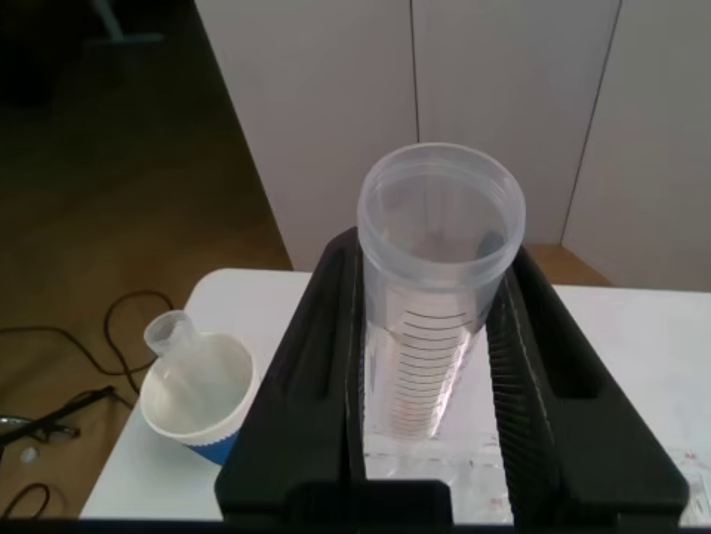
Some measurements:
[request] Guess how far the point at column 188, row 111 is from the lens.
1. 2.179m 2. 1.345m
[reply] 1.
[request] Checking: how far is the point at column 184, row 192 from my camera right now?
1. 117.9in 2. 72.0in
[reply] 2.
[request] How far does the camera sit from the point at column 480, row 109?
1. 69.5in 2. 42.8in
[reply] 2.
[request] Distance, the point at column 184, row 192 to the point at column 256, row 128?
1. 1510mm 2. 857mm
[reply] 2.
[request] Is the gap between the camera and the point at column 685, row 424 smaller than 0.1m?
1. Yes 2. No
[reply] 2.
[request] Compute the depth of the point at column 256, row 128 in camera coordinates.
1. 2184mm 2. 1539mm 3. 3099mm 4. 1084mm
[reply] 4.
